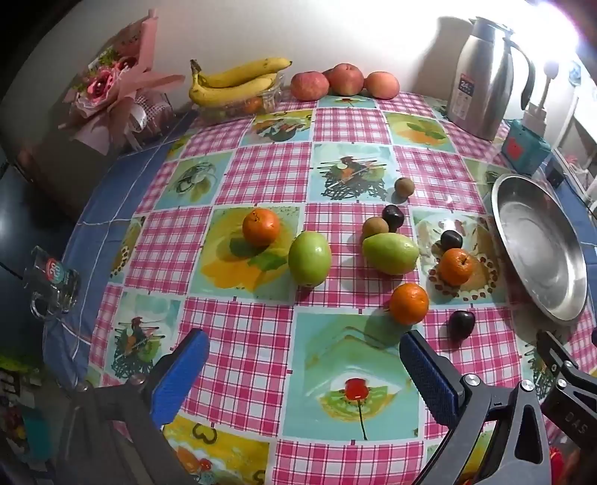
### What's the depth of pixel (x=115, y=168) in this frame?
It's 40.2 cm away.

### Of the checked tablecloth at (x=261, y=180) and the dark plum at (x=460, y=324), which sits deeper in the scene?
The checked tablecloth sits farther back.

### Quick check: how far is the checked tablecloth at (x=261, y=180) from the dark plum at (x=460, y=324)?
Just about 28.3 cm.

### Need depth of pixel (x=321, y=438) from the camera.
I'd say 14.5 cm.

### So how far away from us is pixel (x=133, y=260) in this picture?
25.8 cm, roughly.

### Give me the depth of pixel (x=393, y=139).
Approximately 29.8 cm.

